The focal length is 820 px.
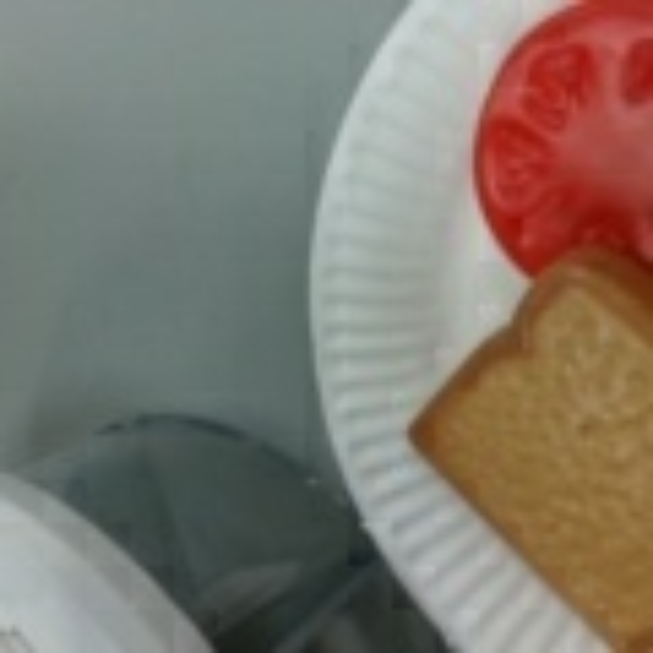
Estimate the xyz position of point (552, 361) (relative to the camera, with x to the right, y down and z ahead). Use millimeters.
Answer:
(44, 2, 181)

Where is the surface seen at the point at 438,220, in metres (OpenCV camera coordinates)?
(0.023, -0.036, 0.226)

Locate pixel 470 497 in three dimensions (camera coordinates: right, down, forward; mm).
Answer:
(31, 38, 218)

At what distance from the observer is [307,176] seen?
260 mm

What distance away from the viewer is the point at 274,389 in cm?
28.9

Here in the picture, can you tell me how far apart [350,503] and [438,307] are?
8.4cm

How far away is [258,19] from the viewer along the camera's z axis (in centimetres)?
25.7

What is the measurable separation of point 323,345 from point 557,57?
4.17 inches

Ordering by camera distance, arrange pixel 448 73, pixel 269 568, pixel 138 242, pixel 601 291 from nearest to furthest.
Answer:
pixel 601 291 → pixel 448 73 → pixel 269 568 → pixel 138 242

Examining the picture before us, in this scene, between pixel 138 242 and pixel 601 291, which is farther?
pixel 138 242

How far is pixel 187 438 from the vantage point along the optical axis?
1.008 ft

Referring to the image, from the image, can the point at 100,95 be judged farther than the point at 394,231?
Yes

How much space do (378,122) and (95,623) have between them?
155 millimetres

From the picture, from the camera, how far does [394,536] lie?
0.245 meters

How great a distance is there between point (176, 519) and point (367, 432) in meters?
0.070

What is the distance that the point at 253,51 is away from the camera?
261 mm

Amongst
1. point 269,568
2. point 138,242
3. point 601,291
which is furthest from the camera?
point 138,242

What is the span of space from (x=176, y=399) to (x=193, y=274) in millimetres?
52

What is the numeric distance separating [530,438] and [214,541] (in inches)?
4.48

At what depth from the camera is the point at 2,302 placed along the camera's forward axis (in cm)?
37.5

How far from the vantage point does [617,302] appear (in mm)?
167

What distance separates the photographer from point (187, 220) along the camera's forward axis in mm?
296

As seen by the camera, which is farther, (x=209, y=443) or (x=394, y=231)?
(x=209, y=443)
